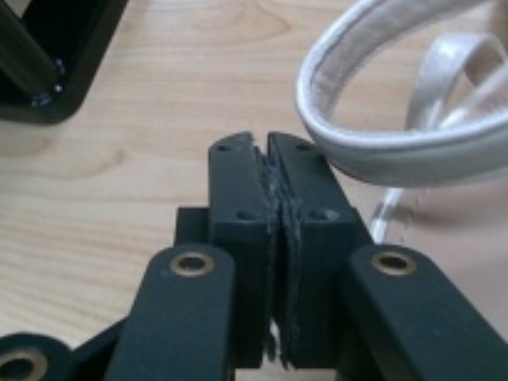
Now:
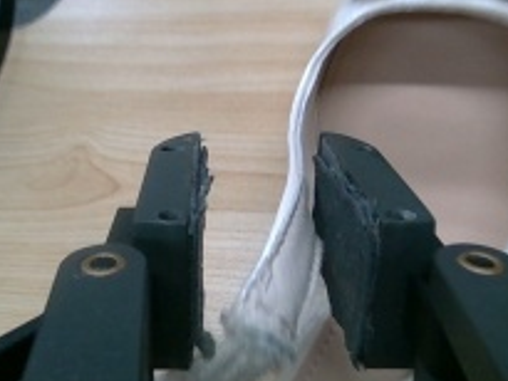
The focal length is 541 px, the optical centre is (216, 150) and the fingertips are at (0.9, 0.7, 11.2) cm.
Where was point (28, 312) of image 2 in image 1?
[201, 131]
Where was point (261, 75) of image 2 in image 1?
out of view
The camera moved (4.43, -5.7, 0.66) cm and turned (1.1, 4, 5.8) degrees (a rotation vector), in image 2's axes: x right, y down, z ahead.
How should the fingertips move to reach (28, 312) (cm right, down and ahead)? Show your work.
Match in image 1: (201, 131)
Lens distortion: small
Without the rotation = (201, 131) rotated by (-1.1, -4, -5.8) degrees = (162, 145)
Parallax in y = 145 - 312 = -167 px
Pixels from centre = 145 - 150 = -5 px
Depth = (focal length * move down - pixels from centre * move ahead) / parallax = (541 * (-5.7) - (-5) * 0.66) / (-167) = (-3083.7 - (-3.3)) / (-167) = -3080.4 / (-167) = 18.4 cm
Right of the camera = (x - centre x) * depth / focal length = (28 - 216) * 18.4 / 541 = -6.4 cm
Down from the camera = (y - centre y) * depth / focal length = (312 - 150) * 18.4 / 541 = 5.5 cm
Offset = (right, down, depth) - fingertips = (-6.4, 5.5, 18.4) - (0.9, 0.7, 11.2) = (-7.3, 4.8, 7.2) cm
Between the fingers? no
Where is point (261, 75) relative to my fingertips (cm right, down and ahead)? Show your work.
Match in image 1: out of view, so can't triangulate
Depth by eye ≈ 20.3 cm
Right of the camera = (x - centre x) * depth / focal length = (261 - 216) * 20.3 / 541 = 1.7 cm
Down from the camera = (y - centre y) * depth / focal length = (75 - 150) * 20.3 / 541 = -2.8 cm
Offset = (right, down, depth) - fingertips = (1.7, -2.8, 20.3) - (0.9, 0.7, 11.2) = (0.8, -3.5, 9.1) cm
Between the fingers? no
